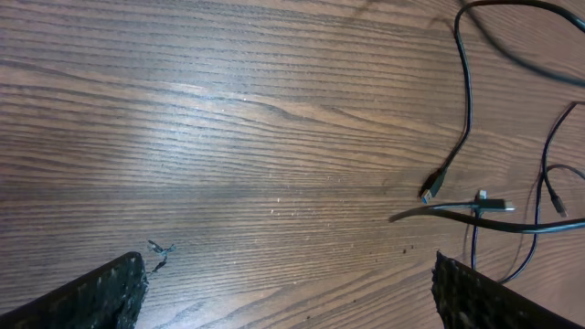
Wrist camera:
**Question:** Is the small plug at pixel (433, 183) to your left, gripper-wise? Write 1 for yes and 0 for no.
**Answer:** 0

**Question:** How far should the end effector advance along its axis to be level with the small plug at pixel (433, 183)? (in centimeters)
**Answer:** In the pointing direction, the distance still to close between the jaws and the small plug at pixel (433, 183) is 22.8cm.

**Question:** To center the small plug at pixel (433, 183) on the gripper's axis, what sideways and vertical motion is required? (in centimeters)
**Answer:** To line the gripper up with the small plug at pixel (433, 183) in its own frame, it should move 16.2cm right and 9.7cm down.

